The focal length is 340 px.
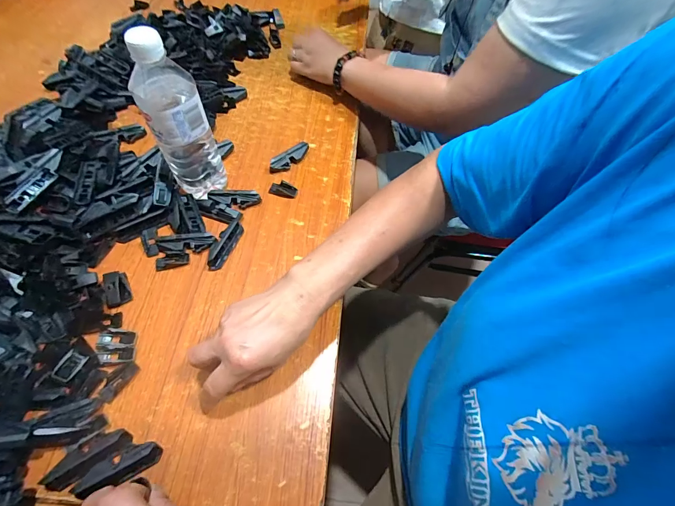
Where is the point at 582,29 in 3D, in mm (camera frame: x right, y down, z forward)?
(257, -234, 358)

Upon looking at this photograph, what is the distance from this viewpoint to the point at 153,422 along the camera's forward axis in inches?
13.65

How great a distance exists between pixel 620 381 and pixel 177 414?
370 mm

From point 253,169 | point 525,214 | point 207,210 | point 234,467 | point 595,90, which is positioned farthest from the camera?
point 253,169

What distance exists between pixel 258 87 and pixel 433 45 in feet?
1.661

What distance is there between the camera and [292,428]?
0.348m

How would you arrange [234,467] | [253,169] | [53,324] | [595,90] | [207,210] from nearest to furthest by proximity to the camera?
[595,90]
[234,467]
[53,324]
[207,210]
[253,169]

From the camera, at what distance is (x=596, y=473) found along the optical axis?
0.556 ft

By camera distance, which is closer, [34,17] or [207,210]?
[207,210]

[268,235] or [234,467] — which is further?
[268,235]

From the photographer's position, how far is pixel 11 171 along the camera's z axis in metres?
0.471

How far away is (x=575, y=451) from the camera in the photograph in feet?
0.591

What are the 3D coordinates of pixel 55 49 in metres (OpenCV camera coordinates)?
(-0.570, -0.411, 0.689)

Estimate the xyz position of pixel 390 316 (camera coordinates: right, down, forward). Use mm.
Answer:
(80, 96, 518)

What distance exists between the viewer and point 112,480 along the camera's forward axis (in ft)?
0.998

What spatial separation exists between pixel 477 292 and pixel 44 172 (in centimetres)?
57.5

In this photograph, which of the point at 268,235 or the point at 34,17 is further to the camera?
the point at 34,17

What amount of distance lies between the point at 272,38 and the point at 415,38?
38.1cm

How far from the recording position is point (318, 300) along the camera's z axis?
0.326 m

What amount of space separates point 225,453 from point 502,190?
354 millimetres

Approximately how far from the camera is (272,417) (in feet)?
1.156

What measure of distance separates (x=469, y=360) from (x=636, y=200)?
0.146 metres

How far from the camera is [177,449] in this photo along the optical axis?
1.099ft
